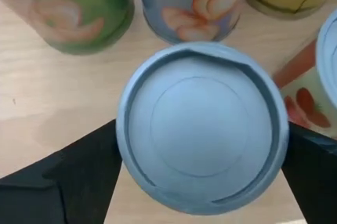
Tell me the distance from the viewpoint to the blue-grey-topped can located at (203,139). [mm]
94 millimetres
